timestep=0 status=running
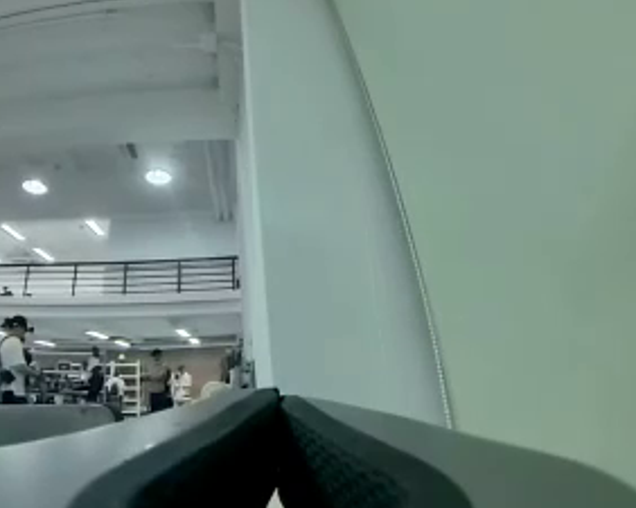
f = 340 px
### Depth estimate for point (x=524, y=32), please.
8.9 in.

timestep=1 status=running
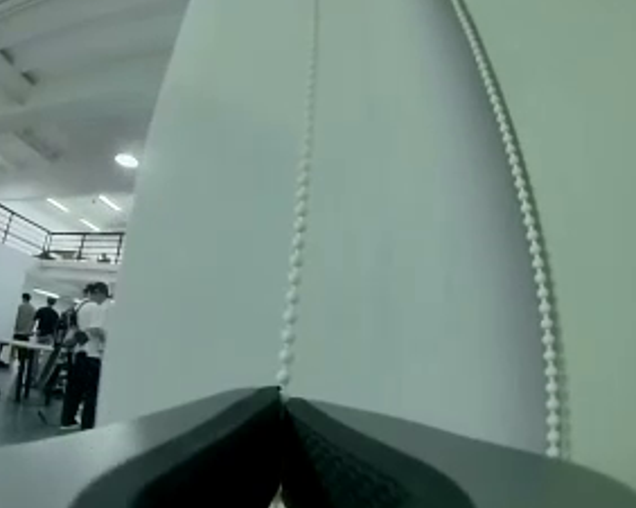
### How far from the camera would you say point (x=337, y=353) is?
6.3 in.

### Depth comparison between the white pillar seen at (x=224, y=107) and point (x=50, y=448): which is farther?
The white pillar seen at (x=224, y=107).

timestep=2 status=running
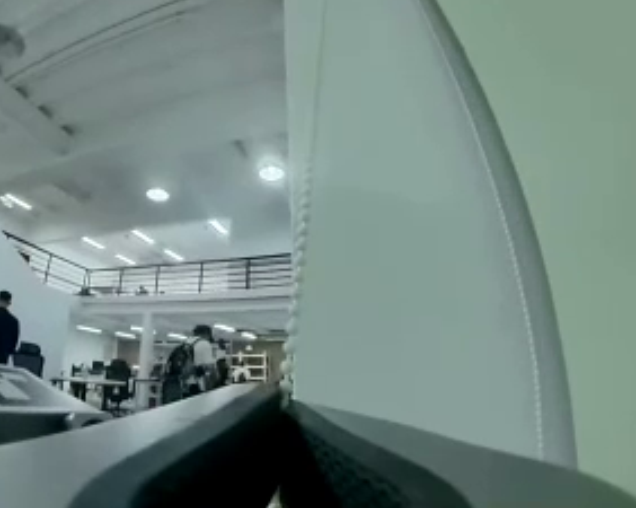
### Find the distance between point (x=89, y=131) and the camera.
73.5 in.

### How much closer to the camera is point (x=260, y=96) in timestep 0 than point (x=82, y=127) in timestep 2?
52.3 in.

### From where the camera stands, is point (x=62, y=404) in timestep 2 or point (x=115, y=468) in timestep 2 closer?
Point (x=115, y=468) in timestep 2.

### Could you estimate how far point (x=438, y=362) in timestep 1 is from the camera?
6.1 in.

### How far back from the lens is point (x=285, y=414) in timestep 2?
3.9 in.

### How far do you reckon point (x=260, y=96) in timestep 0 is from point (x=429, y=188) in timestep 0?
12.8 in.

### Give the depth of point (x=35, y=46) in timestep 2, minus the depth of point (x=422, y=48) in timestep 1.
39.8 in.

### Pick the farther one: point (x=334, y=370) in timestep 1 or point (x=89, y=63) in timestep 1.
Point (x=89, y=63) in timestep 1.

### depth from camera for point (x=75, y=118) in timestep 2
69.8 in.

